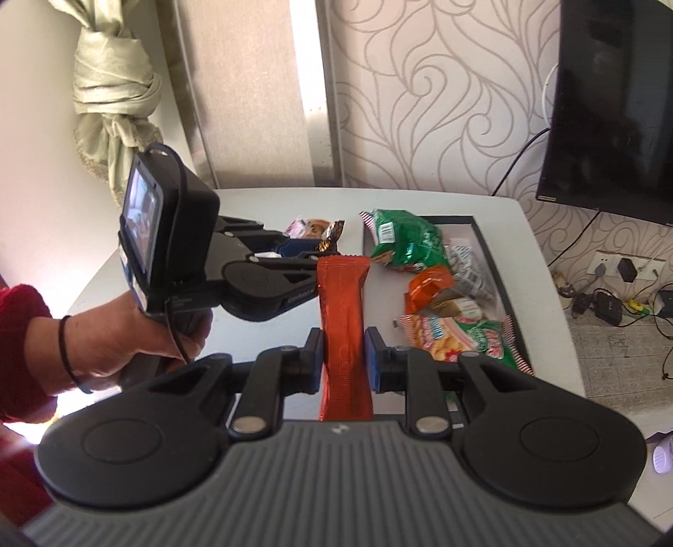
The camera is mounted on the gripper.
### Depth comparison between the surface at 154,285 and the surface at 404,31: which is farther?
The surface at 404,31.

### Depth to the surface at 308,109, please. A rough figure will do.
0.59 m.

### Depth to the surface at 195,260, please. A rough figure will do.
0.16 m.

